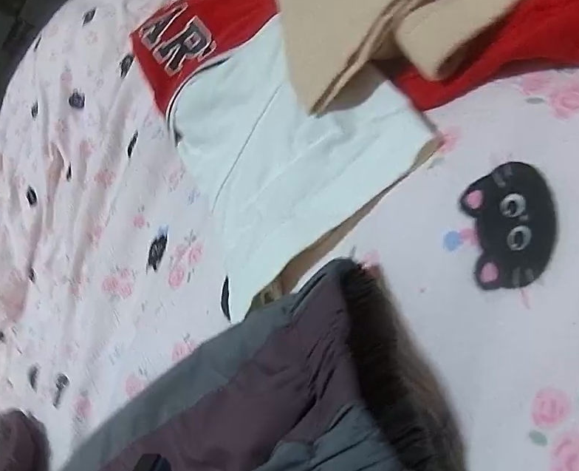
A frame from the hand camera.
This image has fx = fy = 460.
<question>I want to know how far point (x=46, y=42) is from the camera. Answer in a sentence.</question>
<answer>It's roughly 0.647m from the lens.</answer>
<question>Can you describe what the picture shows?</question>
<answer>Several pieces of clothing or cloth, in red, white, beige and dark grey-purple, lie on a pale patterned sheet.</answer>
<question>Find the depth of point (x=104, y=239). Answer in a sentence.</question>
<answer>Its depth is about 0.375m.</answer>
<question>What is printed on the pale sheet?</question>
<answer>Black cat faces and pink flowers</answer>
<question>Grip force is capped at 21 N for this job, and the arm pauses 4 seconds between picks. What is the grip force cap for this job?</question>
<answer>The grip force is capped at 21 N.</answer>
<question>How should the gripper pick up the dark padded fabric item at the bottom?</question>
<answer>Pinch a raised fold of the fabric and lift slowly so the sheet underneath isn't dragged along.</answer>
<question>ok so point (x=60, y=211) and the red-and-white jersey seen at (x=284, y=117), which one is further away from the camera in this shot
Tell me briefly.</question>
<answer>point (x=60, y=211)</answer>
